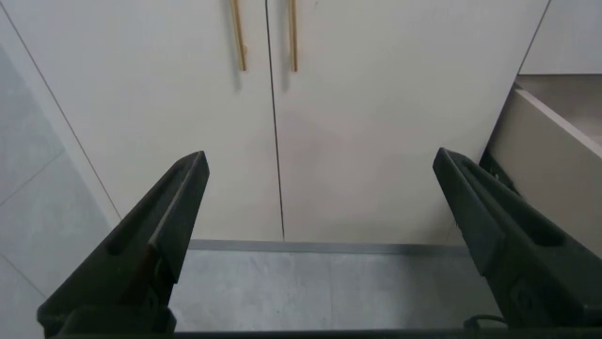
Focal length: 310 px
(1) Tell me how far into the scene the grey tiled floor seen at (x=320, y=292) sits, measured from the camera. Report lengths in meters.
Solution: 0.736
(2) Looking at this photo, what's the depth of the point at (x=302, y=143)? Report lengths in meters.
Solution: 0.557
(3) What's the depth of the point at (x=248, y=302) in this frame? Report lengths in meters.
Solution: 0.718
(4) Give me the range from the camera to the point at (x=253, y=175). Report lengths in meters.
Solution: 0.606
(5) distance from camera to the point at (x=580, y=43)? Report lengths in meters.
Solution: 0.438
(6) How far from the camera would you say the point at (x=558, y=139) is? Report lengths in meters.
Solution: 0.406
